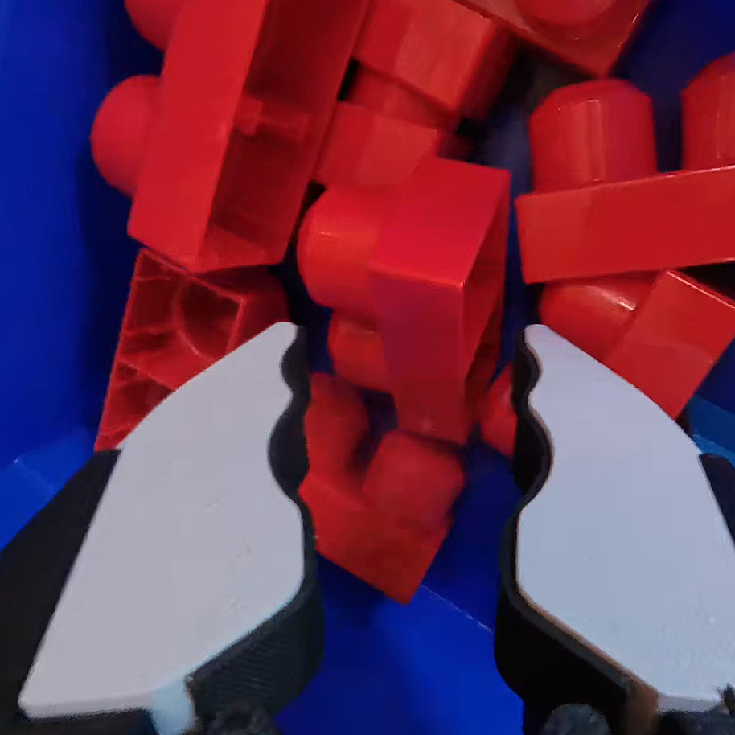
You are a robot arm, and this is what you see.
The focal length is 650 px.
1. how far away is the red mega block located at (x=426, y=273) from the camera in this shot
[cm]
11.7
2. Please tell me the depth of point (x=254, y=153) as seen from the camera. [cm]
13.8
3. Estimate depth: point (x=481, y=441). [cm]
18.6
4. distance camera point (x=641, y=285)
[cm]
13.6
5. What distance is point (x=62, y=519) from the camera at (cm)?
8.4
6. How far does point (x=632, y=715) lie from the point of view of this shot (cm)?
6.1
7. how far point (x=641, y=285) from the red mega block located at (x=426, y=273)
[cm]
5.2
